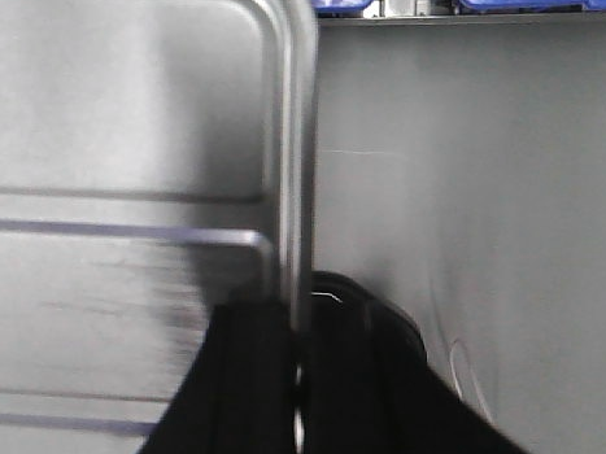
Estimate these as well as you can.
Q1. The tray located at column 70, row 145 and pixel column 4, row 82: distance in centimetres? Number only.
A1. 1.8

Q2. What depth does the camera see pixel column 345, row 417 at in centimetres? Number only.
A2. 8.4

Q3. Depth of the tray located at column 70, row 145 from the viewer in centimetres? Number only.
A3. 12.7

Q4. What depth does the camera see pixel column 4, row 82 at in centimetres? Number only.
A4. 12.6

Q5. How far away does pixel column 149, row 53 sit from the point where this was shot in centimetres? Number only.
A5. 12.2

